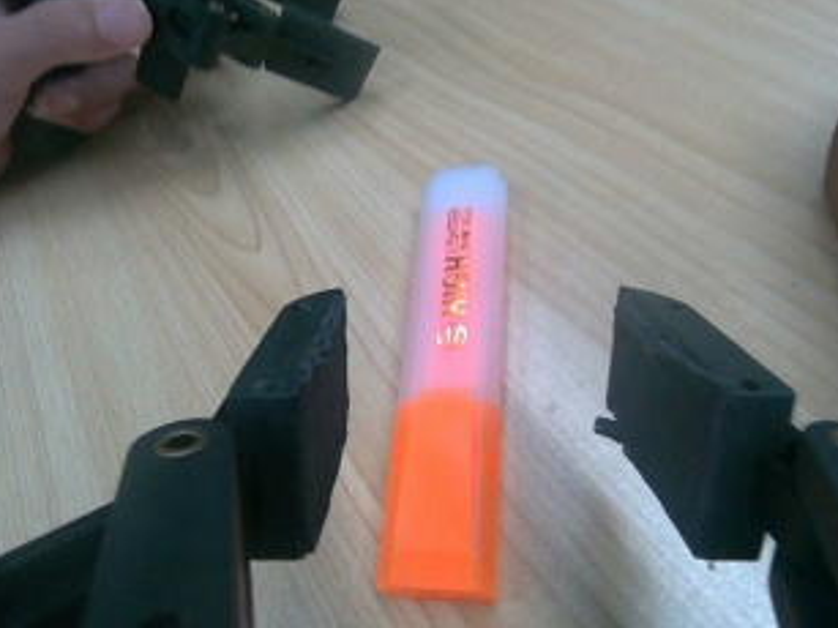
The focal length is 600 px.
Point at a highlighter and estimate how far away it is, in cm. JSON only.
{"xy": [440, 514], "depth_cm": 12.3}
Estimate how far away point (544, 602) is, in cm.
11.8
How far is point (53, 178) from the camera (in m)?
0.249
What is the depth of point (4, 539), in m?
0.147
